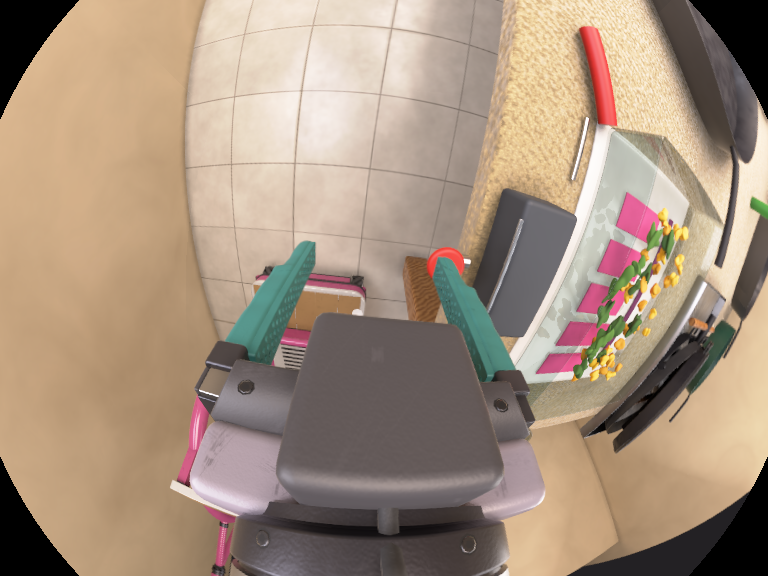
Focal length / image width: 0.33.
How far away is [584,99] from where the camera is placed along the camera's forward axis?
168 millimetres

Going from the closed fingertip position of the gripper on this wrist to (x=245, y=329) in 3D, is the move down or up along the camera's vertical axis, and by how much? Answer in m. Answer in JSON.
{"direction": "down", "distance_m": 0.034}

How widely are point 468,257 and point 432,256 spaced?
4.2cm

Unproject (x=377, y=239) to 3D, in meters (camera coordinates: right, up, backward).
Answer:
(-0.028, 0.206, -1.061)

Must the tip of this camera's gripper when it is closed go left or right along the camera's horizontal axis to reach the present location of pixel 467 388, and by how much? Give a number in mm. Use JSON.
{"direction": "right", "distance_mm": 19}

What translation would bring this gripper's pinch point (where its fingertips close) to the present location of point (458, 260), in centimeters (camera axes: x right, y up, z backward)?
(7.3, 0.6, -5.3)

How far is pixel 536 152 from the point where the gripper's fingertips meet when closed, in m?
0.219

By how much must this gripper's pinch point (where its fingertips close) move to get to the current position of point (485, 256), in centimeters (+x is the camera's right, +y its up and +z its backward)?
(12.0, 1.7, -10.2)

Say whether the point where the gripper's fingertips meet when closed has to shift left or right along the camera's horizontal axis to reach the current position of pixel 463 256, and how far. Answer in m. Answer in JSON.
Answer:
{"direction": "right", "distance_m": 0.082}

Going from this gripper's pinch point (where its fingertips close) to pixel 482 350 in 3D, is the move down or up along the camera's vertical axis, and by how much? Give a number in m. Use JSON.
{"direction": "down", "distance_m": 0.044}

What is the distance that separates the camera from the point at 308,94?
72.8cm

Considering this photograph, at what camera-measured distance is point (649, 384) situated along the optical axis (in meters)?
0.421

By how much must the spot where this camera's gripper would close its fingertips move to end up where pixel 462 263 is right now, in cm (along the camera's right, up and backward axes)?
(7.7, 0.3, -5.5)

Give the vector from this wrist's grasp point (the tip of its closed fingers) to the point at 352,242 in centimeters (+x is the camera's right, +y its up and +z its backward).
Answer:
(-13.0, 17.6, -89.9)

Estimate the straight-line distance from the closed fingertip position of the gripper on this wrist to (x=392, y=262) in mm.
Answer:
958

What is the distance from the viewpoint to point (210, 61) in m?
0.575

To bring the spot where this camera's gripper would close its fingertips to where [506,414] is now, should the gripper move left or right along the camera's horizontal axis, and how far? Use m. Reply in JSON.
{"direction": "right", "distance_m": 0.038}

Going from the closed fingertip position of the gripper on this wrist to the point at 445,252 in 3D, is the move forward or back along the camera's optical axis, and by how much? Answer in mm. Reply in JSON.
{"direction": "forward", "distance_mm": 49}
